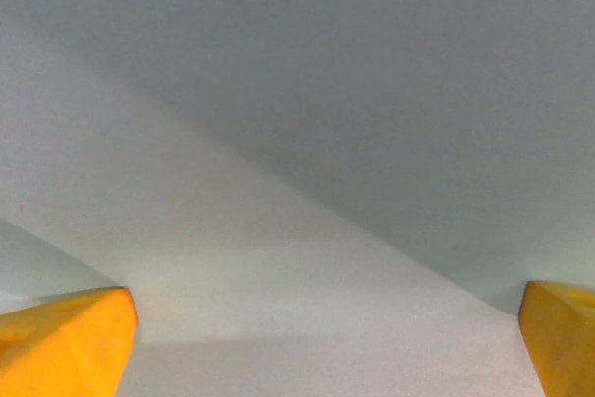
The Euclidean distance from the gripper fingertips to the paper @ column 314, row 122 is 4.7cm.
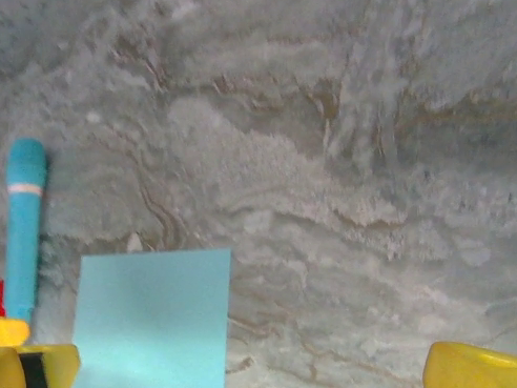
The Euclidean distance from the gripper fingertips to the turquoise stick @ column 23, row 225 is 43.2cm.
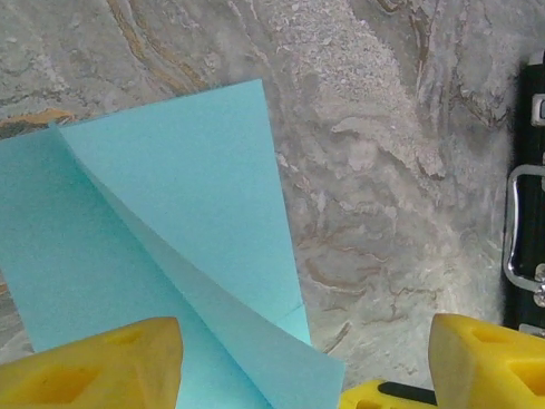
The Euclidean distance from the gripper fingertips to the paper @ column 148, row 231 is 6.7cm.
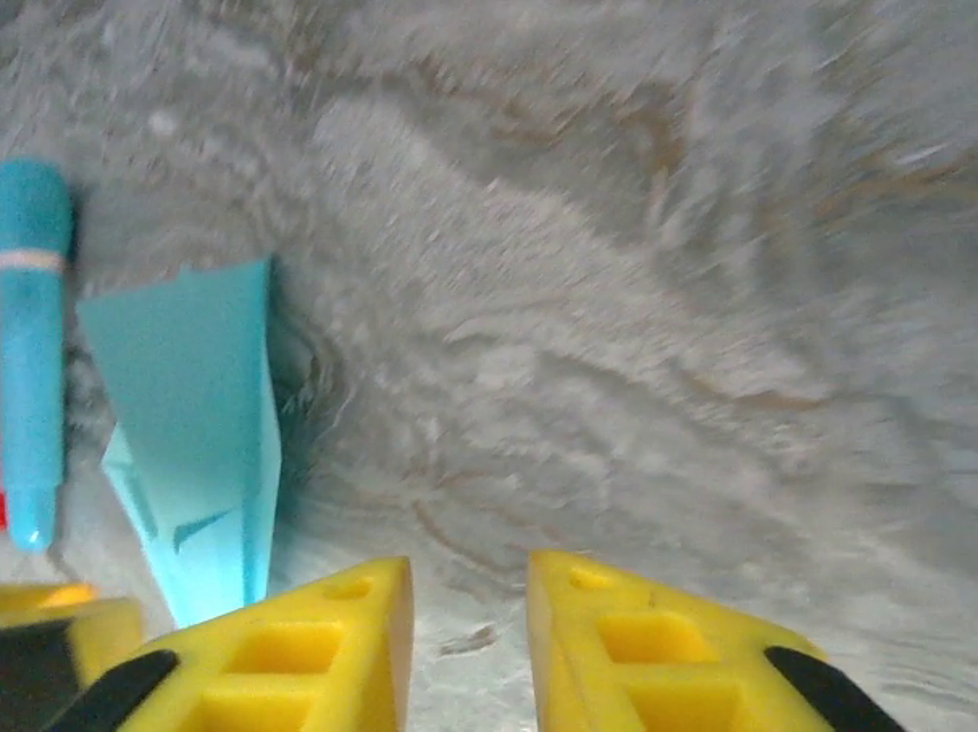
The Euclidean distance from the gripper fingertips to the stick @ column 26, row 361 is 37.7cm.
